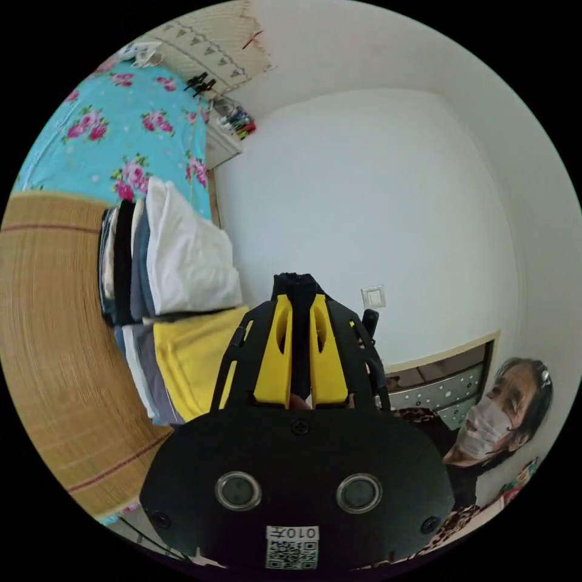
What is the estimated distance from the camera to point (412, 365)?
47.28 inches

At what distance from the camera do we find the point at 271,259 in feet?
4.82

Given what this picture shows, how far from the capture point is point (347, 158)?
1115 millimetres

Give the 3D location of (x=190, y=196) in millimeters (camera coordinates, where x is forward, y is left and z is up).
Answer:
(714, 539, 529)

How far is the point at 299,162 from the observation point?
1239 mm

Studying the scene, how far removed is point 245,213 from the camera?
1.48 metres

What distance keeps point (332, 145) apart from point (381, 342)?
5.815ft

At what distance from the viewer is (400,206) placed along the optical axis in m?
1.06

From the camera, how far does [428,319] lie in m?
1.11

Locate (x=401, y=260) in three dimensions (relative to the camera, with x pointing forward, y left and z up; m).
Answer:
(1.135, -0.836, 0.276)

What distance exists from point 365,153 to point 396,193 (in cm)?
44.7

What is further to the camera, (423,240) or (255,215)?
(255,215)

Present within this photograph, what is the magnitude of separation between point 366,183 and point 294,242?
30.89 inches

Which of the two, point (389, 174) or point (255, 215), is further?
point (255, 215)

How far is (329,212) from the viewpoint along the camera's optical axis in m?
1.25

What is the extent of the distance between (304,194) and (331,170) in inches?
12.51

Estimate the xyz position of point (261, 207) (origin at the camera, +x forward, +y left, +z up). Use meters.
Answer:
(1.417, 0.283, 0.819)

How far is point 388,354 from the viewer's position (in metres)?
1.27

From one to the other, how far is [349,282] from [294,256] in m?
0.50

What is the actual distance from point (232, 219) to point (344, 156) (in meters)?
1.19
